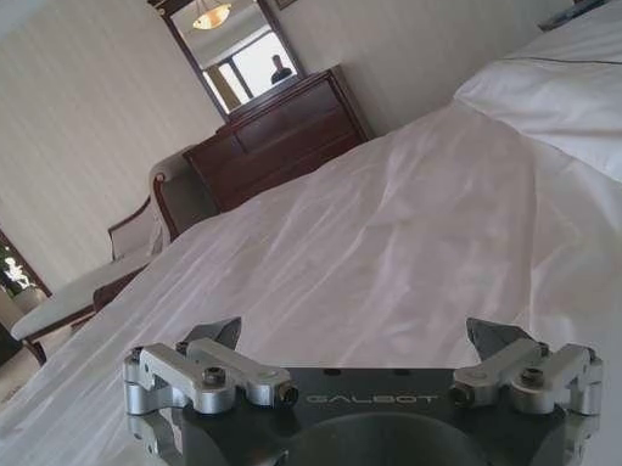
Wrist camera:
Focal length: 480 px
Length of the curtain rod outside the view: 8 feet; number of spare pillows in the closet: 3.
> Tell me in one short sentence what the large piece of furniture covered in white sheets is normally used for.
It is normally used for sleeping.
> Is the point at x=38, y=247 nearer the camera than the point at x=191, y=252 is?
no
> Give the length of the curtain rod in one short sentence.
The curtain rod is 8 feet long.
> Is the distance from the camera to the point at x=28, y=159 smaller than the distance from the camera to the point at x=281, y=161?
no
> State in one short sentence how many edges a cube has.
A cube has 12 edges.
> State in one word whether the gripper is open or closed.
Open
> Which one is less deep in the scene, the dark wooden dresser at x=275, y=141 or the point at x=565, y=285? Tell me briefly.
I'd say the point at x=565, y=285.
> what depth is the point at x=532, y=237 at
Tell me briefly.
I'd say 0.53 m.
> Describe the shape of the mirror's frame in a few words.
Rectangular, with straight sides
